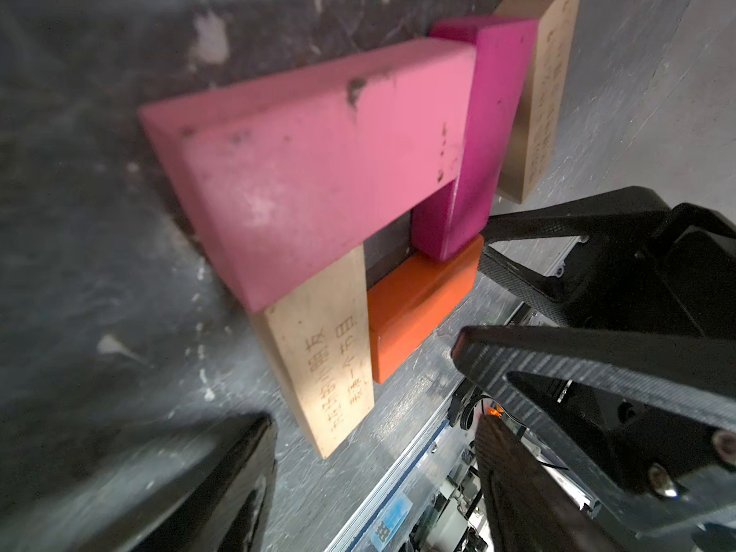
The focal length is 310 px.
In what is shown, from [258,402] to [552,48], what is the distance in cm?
13.0

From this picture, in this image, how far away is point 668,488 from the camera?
0.081 meters

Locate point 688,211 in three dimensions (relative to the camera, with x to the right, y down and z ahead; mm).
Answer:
(129, -24, 118)

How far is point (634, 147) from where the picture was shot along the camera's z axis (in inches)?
17.03

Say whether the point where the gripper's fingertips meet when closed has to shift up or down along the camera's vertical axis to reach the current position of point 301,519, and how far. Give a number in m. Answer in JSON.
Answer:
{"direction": "down", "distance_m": 0.066}

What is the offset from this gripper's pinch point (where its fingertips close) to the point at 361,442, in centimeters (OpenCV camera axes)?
(-0.7, 3.9, 7.7)

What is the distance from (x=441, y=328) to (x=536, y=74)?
0.129 m

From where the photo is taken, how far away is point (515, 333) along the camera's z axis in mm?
83

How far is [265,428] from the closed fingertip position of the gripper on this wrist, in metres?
0.034

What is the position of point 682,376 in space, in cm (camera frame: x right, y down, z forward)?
(7.0, 2.1, 6.7)

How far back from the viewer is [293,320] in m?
0.061

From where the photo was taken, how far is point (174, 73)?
0.042 metres

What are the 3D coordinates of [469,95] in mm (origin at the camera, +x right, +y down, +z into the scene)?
(23, -38, 68)

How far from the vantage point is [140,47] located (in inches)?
1.51

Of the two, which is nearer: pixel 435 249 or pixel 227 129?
pixel 227 129

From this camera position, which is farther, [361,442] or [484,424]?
[361,442]

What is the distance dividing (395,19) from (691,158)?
1.814 ft

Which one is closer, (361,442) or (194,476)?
(194,476)

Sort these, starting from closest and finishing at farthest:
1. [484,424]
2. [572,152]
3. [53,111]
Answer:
[53,111] < [484,424] < [572,152]

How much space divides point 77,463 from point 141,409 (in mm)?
12

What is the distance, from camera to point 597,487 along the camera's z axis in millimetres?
94

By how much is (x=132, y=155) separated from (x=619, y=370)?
10.2 cm

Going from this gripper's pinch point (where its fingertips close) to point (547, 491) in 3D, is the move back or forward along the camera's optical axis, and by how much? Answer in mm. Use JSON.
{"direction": "back", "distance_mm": 33}

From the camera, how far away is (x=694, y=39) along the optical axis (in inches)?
13.42

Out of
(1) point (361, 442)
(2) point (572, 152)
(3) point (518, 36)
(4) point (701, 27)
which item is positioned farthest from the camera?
(4) point (701, 27)

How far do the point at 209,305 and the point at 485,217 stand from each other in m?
0.090

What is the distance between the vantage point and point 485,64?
0.067 m
